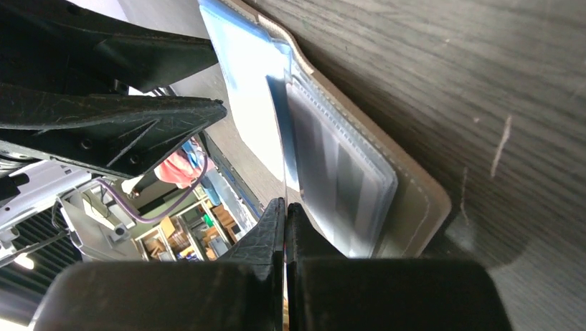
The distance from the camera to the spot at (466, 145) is 2.9 inches.
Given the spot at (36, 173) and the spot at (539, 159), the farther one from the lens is the spot at (36, 173).
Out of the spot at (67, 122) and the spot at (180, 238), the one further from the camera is the spot at (180, 238).
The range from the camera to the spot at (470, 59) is 2.4 inches.
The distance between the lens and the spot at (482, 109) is 2.6 inches.
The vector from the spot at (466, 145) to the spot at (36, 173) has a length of 21.8 inches.
